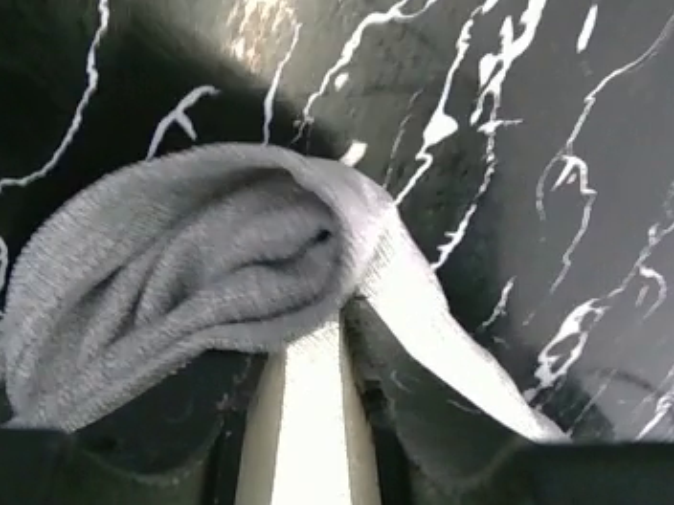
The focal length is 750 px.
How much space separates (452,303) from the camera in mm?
202

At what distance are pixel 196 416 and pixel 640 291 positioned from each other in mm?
221

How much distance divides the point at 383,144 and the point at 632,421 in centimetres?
27.9

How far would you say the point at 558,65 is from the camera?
16.1 cm

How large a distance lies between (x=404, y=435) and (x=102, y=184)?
0.07 metres

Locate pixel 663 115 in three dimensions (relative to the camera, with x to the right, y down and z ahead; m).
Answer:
(0.086, -0.036, 0.198)

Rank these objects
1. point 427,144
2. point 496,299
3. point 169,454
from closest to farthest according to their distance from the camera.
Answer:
point 169,454 → point 427,144 → point 496,299

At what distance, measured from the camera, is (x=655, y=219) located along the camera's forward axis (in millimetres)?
236

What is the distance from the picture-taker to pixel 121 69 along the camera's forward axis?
0.352 ft

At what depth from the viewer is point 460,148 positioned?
0.16 m

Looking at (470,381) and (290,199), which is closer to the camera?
(290,199)

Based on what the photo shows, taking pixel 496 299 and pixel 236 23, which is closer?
pixel 236 23

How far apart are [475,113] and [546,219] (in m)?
0.06

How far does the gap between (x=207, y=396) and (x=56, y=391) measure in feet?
0.17

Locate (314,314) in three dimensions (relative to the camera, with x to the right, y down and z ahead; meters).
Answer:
(-0.004, 0.010, 0.127)

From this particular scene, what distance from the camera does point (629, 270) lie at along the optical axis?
9.86 inches

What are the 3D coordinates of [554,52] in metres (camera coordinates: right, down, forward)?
(0.046, -0.043, 0.157)

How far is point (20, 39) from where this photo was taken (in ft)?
0.32

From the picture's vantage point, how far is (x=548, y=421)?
296 mm

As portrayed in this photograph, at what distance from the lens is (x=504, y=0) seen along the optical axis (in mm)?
139

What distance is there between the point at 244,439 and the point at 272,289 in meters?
0.04

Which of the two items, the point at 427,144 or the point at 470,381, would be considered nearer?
the point at 427,144

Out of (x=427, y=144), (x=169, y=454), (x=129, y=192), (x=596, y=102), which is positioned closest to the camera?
(x=169, y=454)
